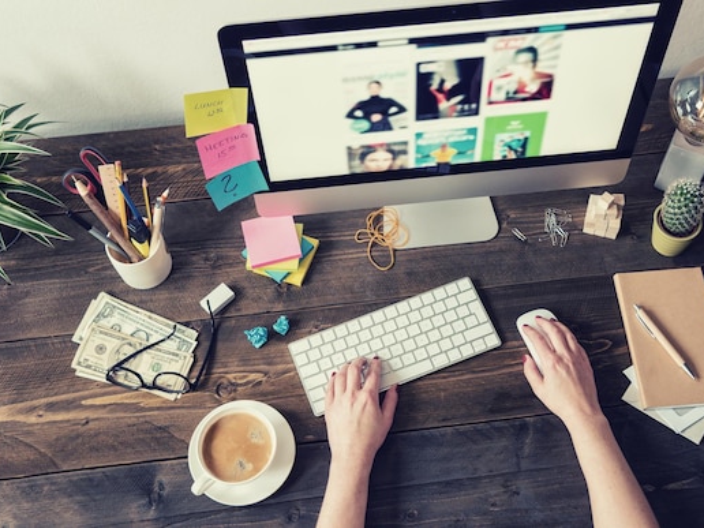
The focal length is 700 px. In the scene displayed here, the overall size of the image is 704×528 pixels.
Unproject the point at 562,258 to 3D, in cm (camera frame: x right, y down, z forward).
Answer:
(36, -1, 119)

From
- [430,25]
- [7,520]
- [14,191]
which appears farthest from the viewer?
[14,191]

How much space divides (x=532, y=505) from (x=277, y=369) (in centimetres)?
44

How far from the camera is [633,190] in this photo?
4.11 feet

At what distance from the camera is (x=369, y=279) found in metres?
1.20

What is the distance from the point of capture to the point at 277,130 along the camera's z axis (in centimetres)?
100

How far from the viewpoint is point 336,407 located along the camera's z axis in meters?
1.05

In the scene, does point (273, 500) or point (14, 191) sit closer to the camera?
point (273, 500)

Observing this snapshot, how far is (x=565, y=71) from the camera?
0.95 meters

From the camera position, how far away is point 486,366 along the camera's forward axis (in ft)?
3.61

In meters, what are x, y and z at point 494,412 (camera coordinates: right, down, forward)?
(0.22, 0.23, 1.07)

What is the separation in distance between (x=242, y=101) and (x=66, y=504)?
640 mm

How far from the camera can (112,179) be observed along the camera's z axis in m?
1.14

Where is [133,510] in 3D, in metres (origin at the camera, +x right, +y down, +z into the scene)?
(-0.32, 0.36, 1.03)

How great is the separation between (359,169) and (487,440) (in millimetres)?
452

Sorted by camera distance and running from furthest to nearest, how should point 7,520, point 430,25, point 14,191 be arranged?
point 14,191, point 7,520, point 430,25

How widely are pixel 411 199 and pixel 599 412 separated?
1.43 ft

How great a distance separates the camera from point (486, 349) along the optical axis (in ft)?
3.63

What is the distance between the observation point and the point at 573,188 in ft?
4.09

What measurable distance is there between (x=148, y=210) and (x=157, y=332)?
0.20m

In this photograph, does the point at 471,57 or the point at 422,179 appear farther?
the point at 422,179

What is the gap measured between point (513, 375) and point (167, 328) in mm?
567

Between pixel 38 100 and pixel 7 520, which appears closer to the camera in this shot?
pixel 7 520
